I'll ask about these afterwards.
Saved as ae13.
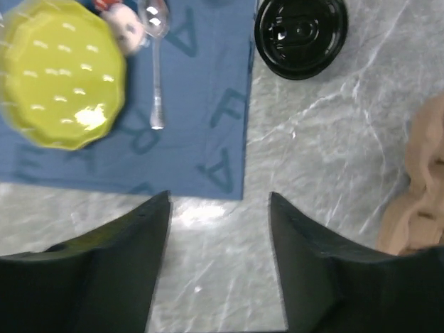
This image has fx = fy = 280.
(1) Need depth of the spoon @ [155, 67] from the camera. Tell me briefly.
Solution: Measured from the camera, the spoon @ [155, 67] is 0.367 meters away.
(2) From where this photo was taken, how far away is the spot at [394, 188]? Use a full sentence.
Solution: The spot at [394, 188] lies at roughly 0.347 meters from the camera.
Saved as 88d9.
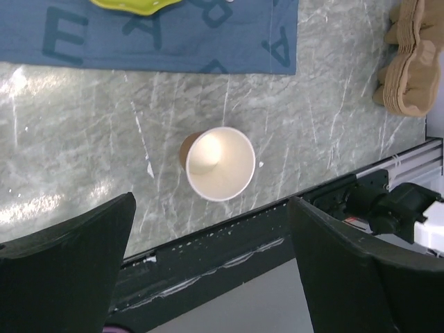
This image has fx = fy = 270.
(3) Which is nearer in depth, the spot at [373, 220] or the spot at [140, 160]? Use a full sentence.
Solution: Of the spot at [373, 220] and the spot at [140, 160], the one in front from the camera's view is the spot at [140, 160].
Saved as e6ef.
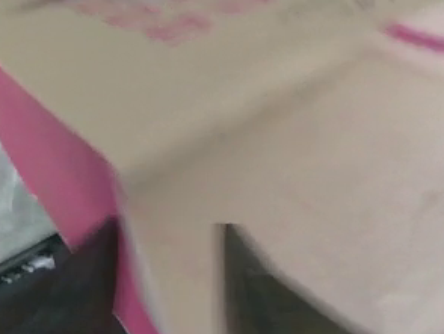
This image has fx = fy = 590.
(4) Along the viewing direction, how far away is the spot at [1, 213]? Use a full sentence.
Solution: The camera sees the spot at [1, 213] at a depth of 0.383 meters.
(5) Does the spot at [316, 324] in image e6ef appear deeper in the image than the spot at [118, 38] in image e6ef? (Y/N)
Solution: N
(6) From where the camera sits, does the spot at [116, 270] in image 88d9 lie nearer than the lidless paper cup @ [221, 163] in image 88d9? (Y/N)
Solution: Y
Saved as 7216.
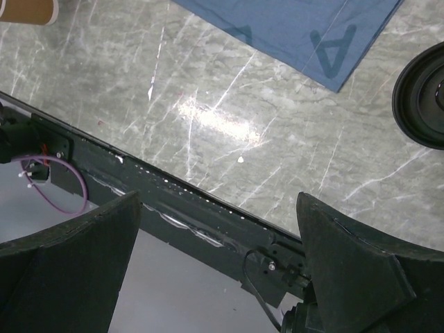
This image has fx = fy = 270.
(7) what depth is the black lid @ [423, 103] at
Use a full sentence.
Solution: The black lid @ [423, 103] appears at a camera distance of 0.217 meters.
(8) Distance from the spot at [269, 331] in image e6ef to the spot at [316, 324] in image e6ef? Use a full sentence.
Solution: The 3D distance between the spot at [316, 324] in image e6ef and the spot at [269, 331] in image e6ef comes to 0.008 meters.
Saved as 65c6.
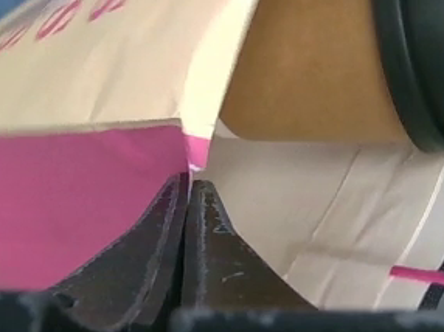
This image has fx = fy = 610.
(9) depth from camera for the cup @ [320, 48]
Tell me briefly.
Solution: The cup @ [320, 48] lies at roughly 0.196 meters from the camera.
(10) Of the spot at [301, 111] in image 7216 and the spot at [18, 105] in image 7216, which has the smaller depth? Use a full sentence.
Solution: Out of the spot at [301, 111] in image 7216 and the spot at [18, 105] in image 7216, closest to the camera is the spot at [301, 111] in image 7216.
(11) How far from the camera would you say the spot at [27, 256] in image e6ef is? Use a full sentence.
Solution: The photo places the spot at [27, 256] in image e6ef at a depth of 0.402 meters.
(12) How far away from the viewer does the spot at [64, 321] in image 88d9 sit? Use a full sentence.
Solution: In camera coordinates, the spot at [64, 321] in image 88d9 has a depth of 0.085 meters.
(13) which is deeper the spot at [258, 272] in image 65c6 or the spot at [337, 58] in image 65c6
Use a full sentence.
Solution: Between the spot at [337, 58] in image 65c6 and the spot at [258, 272] in image 65c6, the one that lies farther from the camera is the spot at [337, 58] in image 65c6.
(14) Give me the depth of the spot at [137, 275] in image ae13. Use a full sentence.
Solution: The camera sees the spot at [137, 275] in image ae13 at a depth of 0.098 meters.
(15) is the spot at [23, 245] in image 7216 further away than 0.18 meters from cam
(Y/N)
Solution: N
